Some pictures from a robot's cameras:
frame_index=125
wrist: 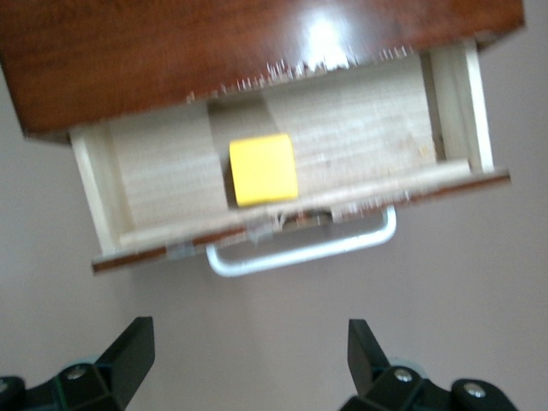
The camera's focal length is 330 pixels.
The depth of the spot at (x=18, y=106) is 22.5 cm.
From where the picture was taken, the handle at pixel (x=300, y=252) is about 30.1 cm away.
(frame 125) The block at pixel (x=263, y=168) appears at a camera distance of 26.6 cm.
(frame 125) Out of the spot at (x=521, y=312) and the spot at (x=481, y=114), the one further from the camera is the spot at (x=521, y=312).
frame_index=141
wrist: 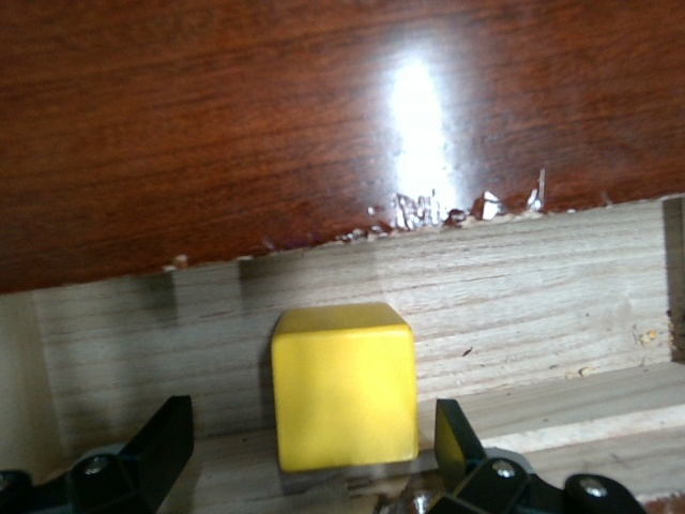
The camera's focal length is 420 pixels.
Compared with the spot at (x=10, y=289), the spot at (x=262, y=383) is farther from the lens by 9.6 cm.
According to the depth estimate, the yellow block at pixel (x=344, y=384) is 14.7 cm from the camera.
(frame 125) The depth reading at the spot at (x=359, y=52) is 22.6 cm.
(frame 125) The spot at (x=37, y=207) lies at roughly 42.4 cm from the camera.
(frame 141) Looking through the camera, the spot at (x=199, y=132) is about 10.0 cm away.
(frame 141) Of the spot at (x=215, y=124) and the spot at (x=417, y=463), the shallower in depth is the spot at (x=215, y=124).
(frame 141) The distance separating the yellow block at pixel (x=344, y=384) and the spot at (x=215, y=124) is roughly 9.5 cm.
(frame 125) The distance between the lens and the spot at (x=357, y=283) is 45.1 cm.
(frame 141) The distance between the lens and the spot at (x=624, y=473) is 15.0 cm.
